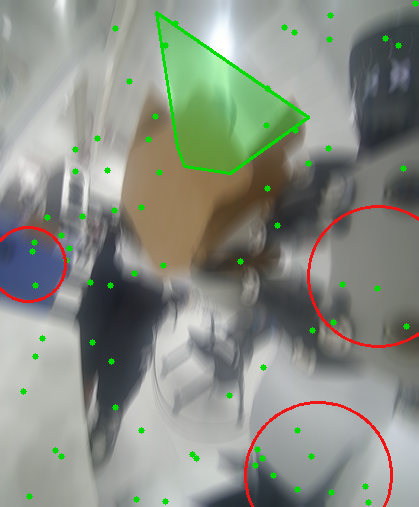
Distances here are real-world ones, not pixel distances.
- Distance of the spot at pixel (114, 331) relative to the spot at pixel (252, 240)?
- About 805mm, straight-line.
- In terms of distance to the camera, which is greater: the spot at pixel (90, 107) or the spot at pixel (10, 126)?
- The farther one is the spot at pixel (90, 107).
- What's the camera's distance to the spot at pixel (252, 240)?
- Approximately 92mm.
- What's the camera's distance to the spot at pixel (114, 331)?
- The camera is 732mm from the spot at pixel (114, 331).
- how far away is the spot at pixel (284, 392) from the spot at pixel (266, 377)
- About 56mm, straight-line.
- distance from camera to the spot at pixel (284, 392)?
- The camera is 342mm from the spot at pixel (284, 392).
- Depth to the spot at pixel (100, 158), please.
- Estimated at 6262mm.
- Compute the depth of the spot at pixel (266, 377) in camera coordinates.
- Depth: 394mm.
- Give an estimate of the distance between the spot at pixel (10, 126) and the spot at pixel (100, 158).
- ~2593mm
